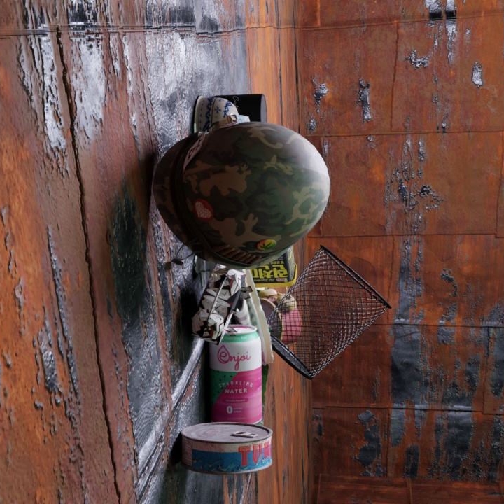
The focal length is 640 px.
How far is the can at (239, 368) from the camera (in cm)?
109.1
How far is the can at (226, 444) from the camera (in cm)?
91.2
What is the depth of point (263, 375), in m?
1.260
